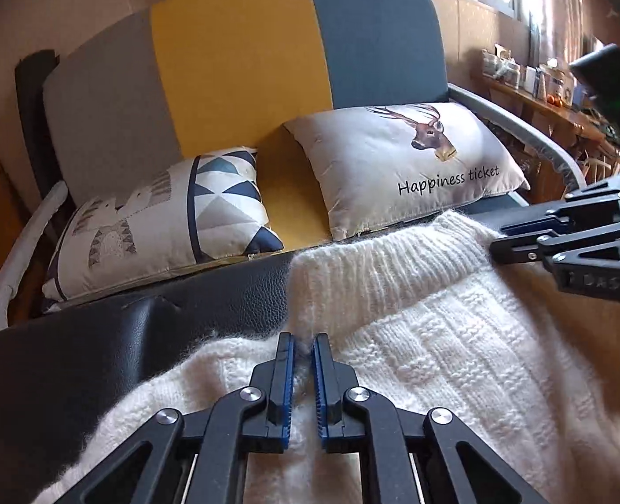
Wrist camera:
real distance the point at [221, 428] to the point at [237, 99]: 63.0 cm.
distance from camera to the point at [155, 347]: 15.4 cm.
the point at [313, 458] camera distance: 8.8 cm.
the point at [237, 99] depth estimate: 52.7 cm.
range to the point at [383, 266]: 13.7 cm.
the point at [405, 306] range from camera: 13.5 cm.
